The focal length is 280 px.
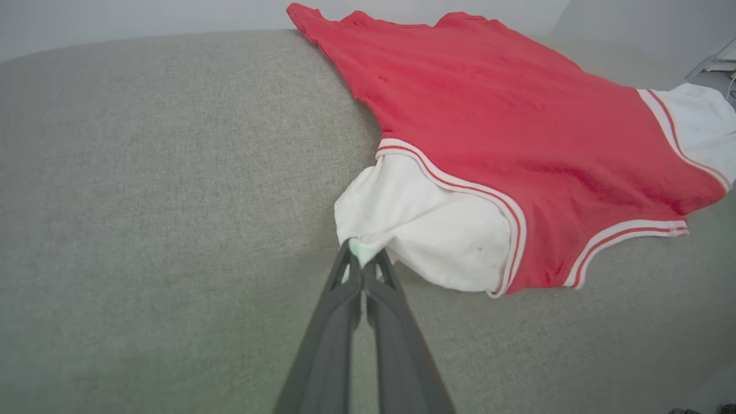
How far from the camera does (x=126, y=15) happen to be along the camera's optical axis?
1.290 ft

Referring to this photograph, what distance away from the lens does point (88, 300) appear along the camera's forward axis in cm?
15.7

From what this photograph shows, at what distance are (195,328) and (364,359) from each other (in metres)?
0.098

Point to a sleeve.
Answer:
[425, 230]

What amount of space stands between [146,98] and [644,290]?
0.444m

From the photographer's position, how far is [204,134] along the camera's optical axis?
224 mm

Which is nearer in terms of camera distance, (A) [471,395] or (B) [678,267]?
(A) [471,395]

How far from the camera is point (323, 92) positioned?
0.874 ft

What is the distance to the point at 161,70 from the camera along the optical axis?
268 millimetres

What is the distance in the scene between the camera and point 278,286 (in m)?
0.174

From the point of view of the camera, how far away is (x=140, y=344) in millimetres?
151

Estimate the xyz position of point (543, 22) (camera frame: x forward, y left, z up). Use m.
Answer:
(0.638, -0.418, 0.416)

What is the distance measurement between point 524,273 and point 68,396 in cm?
27.8

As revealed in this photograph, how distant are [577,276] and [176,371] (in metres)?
0.268

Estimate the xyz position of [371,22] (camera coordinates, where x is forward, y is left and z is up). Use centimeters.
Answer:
(34.8, -0.7, 22.1)

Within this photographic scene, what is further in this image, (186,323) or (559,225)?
(559,225)

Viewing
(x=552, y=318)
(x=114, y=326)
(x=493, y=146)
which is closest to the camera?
(x=114, y=326)

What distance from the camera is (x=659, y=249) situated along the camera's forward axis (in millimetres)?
229
